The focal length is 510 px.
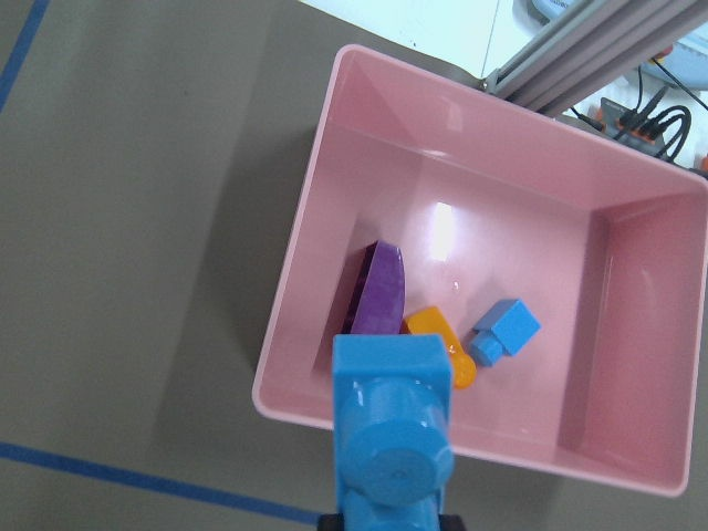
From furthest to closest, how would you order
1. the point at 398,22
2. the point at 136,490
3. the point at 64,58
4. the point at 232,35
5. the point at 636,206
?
1. the point at 398,22
2. the point at 636,206
3. the point at 232,35
4. the point at 64,58
5. the point at 136,490

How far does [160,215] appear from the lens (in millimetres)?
395

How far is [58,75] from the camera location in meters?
0.387

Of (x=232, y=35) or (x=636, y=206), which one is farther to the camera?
(x=636, y=206)

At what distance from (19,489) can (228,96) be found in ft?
1.065

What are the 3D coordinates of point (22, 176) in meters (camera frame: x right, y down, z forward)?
(-0.241, -0.067, 0.372)

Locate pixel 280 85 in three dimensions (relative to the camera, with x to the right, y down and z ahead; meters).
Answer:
(-0.063, -0.154, 0.435)

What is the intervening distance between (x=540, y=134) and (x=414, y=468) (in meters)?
0.336

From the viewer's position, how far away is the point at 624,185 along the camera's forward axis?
17.53 inches

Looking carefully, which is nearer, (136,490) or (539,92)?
(136,490)

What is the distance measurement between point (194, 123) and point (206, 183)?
50 millimetres

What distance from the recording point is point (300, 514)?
395 mm

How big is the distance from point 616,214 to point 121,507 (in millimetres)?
491

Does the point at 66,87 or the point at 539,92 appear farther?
the point at 539,92

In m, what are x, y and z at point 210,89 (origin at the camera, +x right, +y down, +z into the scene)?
(-0.117, -0.146, 0.418)

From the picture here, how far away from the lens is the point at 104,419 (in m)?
0.366

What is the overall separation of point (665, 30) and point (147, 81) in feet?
1.235

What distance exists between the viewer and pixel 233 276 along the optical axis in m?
0.404

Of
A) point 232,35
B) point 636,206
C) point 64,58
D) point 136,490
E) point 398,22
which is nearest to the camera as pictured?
point 136,490

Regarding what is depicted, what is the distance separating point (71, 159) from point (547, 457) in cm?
41.7

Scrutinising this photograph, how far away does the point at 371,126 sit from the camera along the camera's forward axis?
0.436 m

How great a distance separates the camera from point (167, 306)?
0.388 metres

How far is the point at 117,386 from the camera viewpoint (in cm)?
37.1
